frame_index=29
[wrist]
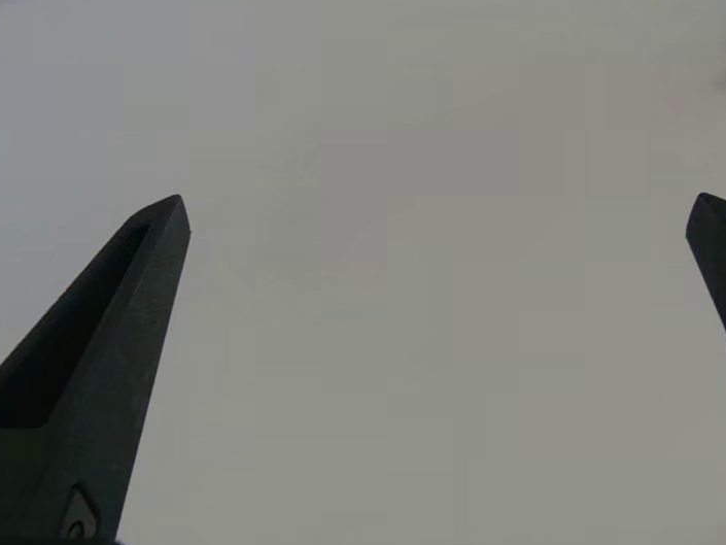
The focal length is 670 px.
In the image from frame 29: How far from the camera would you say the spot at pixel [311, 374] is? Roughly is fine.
303 mm

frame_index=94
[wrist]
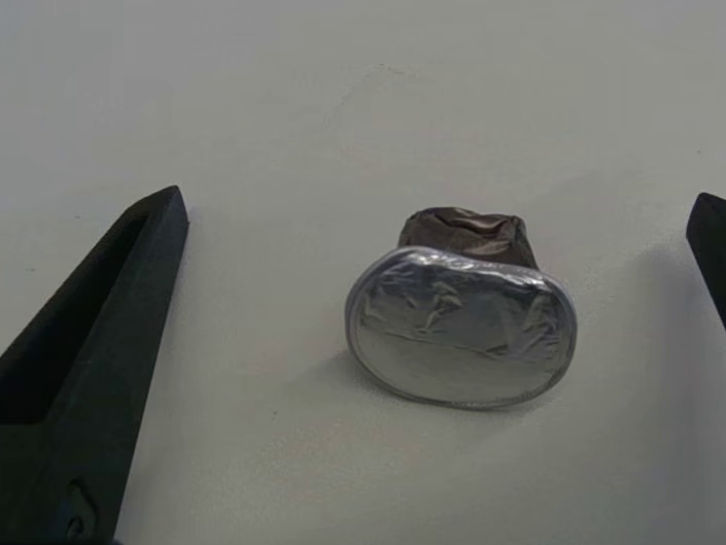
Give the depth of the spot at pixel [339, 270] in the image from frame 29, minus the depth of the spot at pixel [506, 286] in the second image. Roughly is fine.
233 mm

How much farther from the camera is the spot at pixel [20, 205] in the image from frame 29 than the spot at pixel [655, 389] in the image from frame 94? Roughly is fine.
291 mm

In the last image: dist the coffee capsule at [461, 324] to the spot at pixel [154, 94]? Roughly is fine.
86 mm

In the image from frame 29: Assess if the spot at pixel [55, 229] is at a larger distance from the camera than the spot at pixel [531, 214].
yes

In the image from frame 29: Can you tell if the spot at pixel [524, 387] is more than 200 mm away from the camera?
yes

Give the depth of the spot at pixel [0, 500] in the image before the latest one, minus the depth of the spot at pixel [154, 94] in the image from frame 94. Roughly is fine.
-76 mm

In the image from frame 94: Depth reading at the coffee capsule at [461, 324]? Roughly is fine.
102 mm

